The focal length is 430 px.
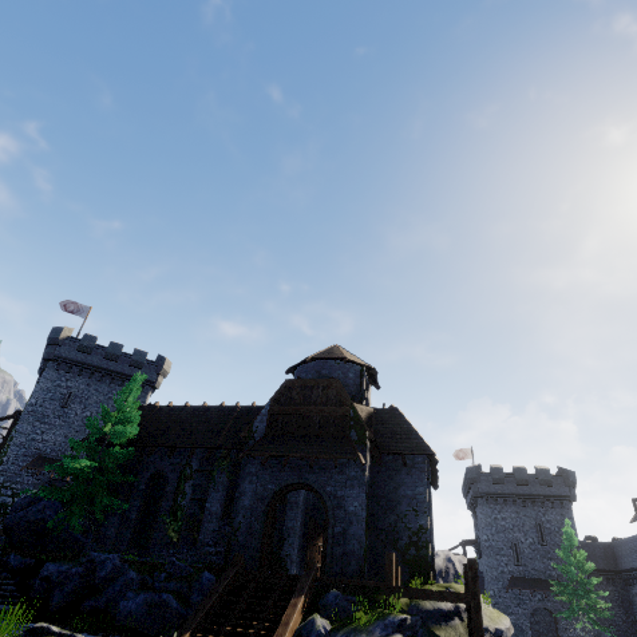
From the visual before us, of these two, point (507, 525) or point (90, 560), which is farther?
point (507, 525)

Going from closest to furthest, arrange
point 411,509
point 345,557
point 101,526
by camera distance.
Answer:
point 345,557 → point 411,509 → point 101,526

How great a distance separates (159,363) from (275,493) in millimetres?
30242

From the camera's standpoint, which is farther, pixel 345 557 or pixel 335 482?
pixel 335 482

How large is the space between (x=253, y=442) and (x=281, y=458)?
1.79 metres

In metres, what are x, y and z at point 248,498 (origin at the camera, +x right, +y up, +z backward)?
(-3.34, -8.74, -21.84)

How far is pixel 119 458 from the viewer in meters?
25.0

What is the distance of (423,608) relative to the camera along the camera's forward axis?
18.4 m

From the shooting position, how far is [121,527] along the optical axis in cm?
2567

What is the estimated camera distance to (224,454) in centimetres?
2621

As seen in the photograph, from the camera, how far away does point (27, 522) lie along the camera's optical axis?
2290 centimetres

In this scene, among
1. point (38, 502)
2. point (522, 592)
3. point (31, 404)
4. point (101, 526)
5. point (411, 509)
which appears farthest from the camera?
point (522, 592)

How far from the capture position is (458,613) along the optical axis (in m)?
18.8

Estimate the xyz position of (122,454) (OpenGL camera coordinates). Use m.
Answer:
(-10.91, -7.62, -25.29)

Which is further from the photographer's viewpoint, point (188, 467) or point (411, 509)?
point (188, 467)

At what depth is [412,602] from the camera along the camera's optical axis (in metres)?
18.8

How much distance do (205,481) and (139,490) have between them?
403cm

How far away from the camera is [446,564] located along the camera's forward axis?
92.6 ft

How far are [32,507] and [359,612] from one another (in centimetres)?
1747

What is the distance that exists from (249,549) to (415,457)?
31.1 feet

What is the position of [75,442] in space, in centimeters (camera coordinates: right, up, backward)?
(-1309, -672, -2450)

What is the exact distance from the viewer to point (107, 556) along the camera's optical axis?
17.9 meters

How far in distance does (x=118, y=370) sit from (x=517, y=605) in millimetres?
47071
